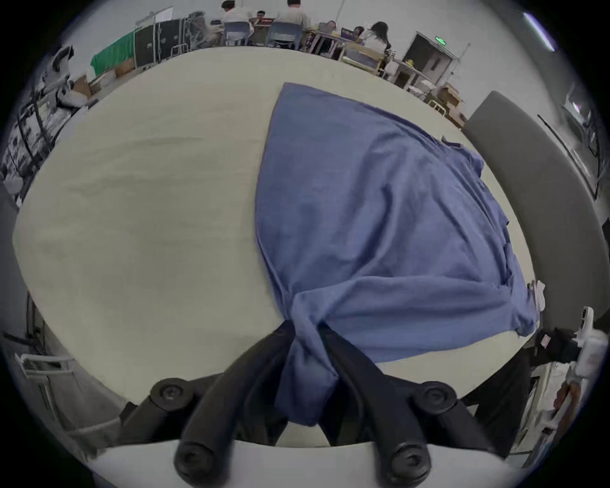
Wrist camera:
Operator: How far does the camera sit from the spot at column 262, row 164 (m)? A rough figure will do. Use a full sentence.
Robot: Seen from the camera, the spot at column 262, row 164 lies at a depth of 0.18 m.
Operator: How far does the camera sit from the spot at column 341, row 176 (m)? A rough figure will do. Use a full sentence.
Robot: Seen from the camera, the spot at column 341, row 176 lies at a depth of 0.20 m.
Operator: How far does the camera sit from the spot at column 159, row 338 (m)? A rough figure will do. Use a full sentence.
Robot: Seen from the camera, the spot at column 159, row 338 lies at a depth of 0.09 m.
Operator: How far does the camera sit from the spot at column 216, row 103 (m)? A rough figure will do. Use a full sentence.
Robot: Seen from the camera, the spot at column 216, row 103 lies at a depth of 0.21 m.
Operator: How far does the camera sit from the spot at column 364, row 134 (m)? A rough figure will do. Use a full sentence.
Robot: Seen from the camera, the spot at column 364, row 134 lies at a depth of 0.25 m.
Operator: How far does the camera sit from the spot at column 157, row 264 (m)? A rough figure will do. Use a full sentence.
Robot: Seen from the camera, the spot at column 157, row 264 lies at a depth of 0.11 m.
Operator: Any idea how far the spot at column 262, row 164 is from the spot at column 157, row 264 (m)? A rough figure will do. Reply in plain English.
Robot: Straight-line distance, the spot at column 262, row 164 to the spot at column 157, row 264: 0.14 m.
